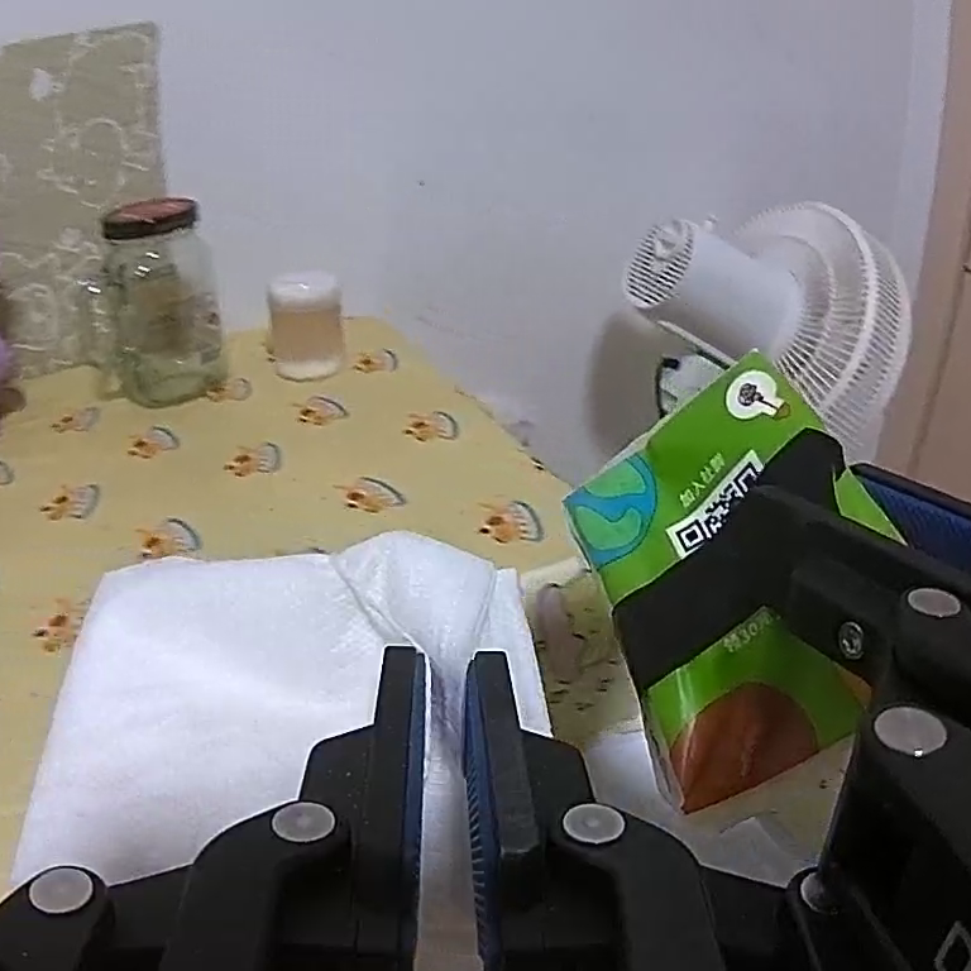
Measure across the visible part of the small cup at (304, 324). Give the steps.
Actual size ≈ 8.0 cm
Edges: (301, 273), (309, 379)
Size in pixels = √((309 − 301)² + (379 − 273)²) = 106 px
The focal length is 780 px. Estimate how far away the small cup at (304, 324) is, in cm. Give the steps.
Depth = focal length × actual size / size in pixels = 780 × 8.0 / 106 = 58.9 cm
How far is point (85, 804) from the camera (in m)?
0.113
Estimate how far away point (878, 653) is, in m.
0.081
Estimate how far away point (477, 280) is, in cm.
74.3
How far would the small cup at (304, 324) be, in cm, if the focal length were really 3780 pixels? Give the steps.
Depth = focal length × actual size / size in pixels = 3780 × 8.0 / 106 = 285.3 cm
